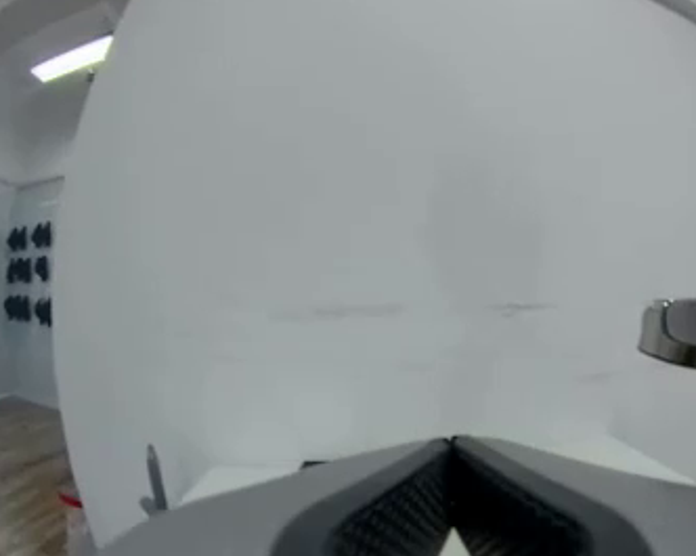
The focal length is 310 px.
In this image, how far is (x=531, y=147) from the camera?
53.8cm

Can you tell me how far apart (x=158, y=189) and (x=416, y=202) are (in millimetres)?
506

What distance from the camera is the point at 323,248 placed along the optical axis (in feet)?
1.85

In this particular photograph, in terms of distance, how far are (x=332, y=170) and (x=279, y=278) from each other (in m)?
0.21

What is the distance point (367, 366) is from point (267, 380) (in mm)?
181

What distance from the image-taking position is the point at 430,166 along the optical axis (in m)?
0.56

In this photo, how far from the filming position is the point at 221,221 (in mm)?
590

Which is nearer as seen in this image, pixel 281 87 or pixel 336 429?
pixel 336 429

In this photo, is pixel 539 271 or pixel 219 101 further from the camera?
pixel 219 101

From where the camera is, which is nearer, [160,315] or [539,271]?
[539,271]

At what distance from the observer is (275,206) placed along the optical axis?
580 mm

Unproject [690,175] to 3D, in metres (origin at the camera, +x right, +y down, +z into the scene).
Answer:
(0.849, -0.286, 0.483)

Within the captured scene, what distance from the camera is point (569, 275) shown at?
1.669 feet

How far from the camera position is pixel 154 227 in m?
0.61

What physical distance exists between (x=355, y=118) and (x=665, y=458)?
103.9 centimetres

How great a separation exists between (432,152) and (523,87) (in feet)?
0.90

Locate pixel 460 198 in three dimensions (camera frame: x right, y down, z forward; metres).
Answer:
(0.201, -0.150, 0.546)

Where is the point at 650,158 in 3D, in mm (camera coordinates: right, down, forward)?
(696, -305, 503)

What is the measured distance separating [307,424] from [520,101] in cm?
76.9

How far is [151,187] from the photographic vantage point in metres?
0.61

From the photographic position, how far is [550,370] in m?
0.50
